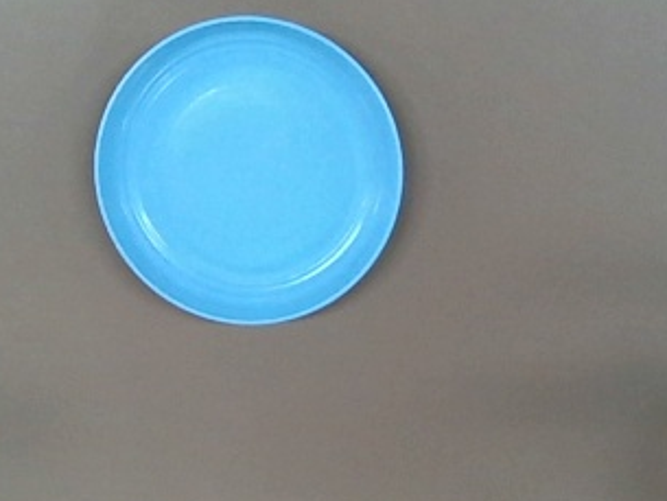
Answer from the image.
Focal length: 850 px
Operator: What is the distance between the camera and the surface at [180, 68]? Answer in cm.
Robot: 54.3
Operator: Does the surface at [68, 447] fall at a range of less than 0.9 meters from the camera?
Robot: yes
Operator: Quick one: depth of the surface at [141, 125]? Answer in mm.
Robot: 549
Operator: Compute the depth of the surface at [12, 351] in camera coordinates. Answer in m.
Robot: 0.593
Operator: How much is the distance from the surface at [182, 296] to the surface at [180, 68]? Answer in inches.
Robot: 5.9
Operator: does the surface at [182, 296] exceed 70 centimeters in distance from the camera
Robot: no
